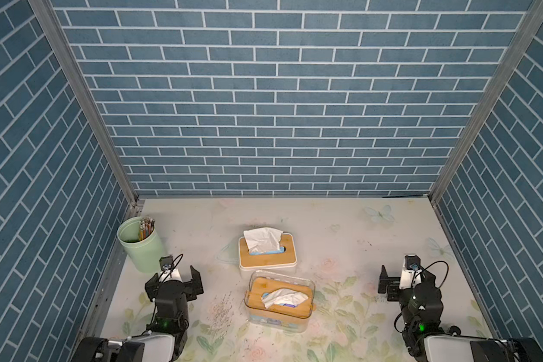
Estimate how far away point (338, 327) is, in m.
0.906
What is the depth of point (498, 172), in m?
0.924
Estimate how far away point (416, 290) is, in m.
0.708
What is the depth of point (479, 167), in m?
1.014
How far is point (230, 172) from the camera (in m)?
1.177
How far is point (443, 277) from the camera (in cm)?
103.1
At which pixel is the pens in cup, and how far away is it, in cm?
(145, 226), 90.6 cm
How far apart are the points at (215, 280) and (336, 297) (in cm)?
37.9
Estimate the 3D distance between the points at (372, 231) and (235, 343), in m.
0.616
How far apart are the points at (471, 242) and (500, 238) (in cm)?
13.8
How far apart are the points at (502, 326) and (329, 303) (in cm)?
49.8
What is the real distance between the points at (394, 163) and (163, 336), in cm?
95.1
